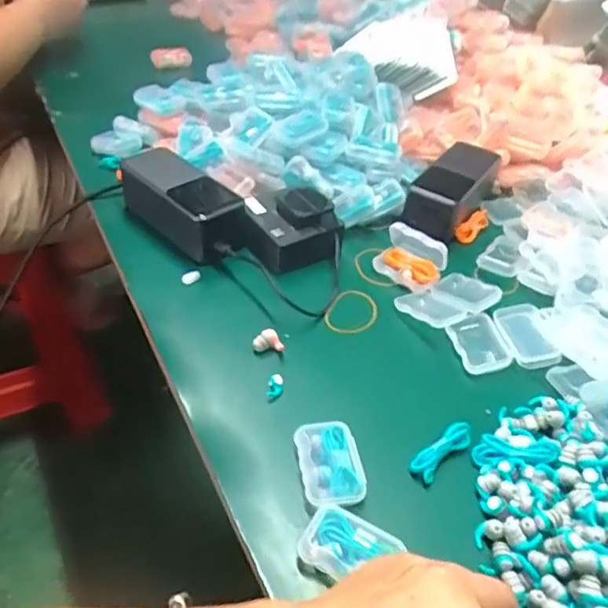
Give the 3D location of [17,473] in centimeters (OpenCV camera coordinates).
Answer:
(-56.2, 33.2, 114.9)

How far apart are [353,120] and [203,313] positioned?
27.6 cm

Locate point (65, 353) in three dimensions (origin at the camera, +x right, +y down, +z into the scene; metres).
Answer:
(-0.512, 0.106, 1.258)

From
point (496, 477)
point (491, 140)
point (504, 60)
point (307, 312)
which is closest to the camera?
point (496, 477)

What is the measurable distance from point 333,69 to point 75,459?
82.4 cm

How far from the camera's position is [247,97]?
605 mm

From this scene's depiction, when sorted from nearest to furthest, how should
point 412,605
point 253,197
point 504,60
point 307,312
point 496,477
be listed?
point 412,605, point 496,477, point 307,312, point 253,197, point 504,60

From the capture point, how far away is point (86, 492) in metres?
1.036

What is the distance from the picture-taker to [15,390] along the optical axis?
1080mm

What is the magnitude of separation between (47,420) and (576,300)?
1.093 meters

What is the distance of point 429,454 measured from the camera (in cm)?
36.9

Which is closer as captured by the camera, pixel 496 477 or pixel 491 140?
pixel 496 477

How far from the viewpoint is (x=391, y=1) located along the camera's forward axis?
87.7 cm

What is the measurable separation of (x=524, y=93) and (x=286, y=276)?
0.409m

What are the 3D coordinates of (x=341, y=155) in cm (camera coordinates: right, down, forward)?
(3.7, -14.8, 58.1)

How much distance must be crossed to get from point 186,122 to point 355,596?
506mm

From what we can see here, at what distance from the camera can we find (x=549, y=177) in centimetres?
62.3

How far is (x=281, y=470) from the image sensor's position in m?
0.363

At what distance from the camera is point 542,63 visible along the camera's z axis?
71.8 centimetres

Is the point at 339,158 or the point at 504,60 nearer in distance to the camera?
the point at 339,158

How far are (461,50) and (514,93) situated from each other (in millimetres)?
148

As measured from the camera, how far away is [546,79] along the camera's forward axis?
0.704 m
